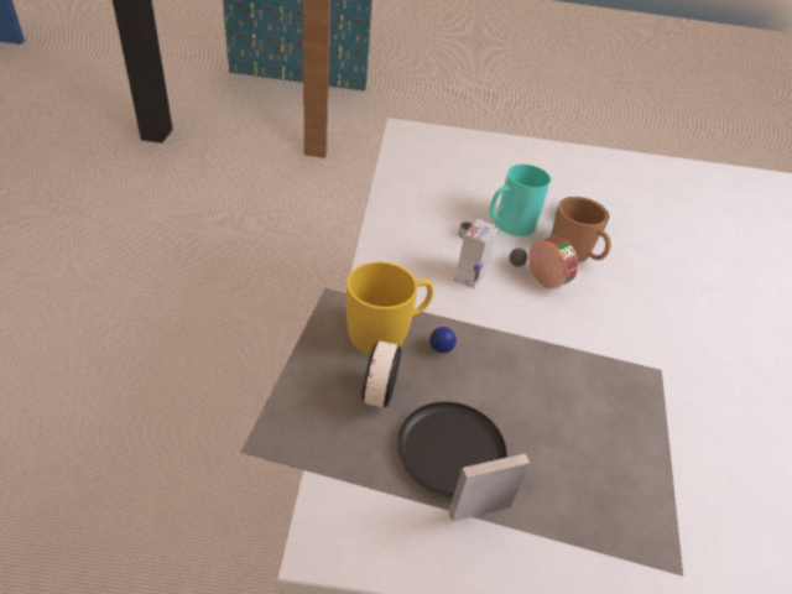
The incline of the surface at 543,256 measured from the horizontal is 90°.
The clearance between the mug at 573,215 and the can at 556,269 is 5 centimetres.
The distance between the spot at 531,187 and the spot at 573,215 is 11 centimetres.
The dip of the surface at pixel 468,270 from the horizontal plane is 90°.
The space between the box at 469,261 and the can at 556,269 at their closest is 7 centimetres.
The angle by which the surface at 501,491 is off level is 90°.
